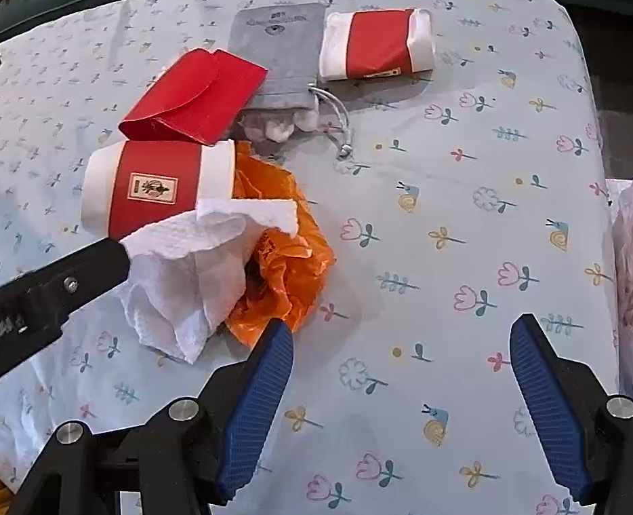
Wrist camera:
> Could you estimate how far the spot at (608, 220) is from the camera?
The camera is 21.9 centimetres from the spot at (608, 220).
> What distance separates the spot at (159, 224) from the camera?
Its depth is about 20.8 centimetres.
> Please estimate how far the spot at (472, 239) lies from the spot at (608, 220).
Best guess: 9.3 centimetres.
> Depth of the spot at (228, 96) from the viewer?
Around 26.0 centimetres.
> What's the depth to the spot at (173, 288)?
22.8 centimetres, roughly.
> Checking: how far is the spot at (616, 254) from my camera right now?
Depth: 21.9 centimetres.
